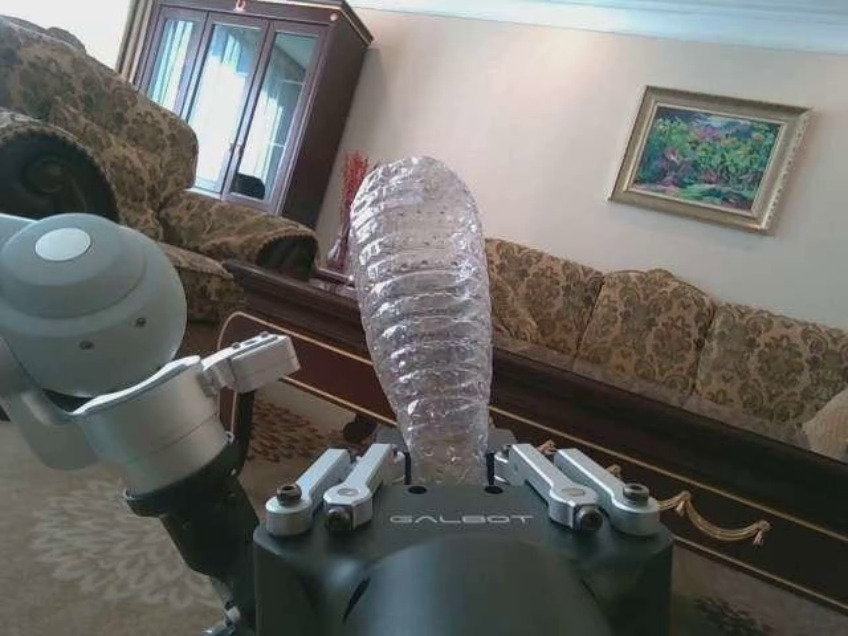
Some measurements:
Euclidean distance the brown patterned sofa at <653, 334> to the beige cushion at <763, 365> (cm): 47.4
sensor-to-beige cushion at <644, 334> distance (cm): 251.6
